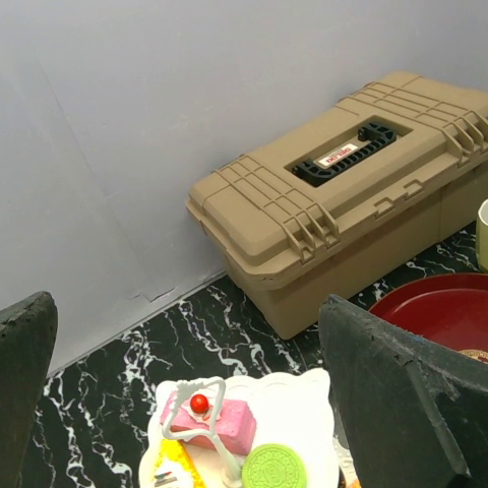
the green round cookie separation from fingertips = 212 mm
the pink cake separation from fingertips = 196 mm
